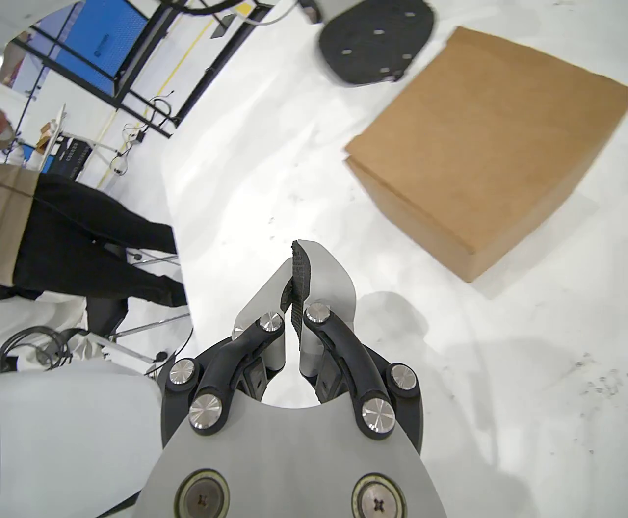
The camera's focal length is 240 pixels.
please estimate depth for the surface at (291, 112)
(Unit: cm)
28.3
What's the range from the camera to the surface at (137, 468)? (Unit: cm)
28.0
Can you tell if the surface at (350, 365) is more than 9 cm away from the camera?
no
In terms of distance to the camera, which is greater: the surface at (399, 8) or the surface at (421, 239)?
surface at (421, 239)
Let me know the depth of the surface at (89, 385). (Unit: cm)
30.2
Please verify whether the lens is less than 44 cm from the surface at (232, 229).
yes
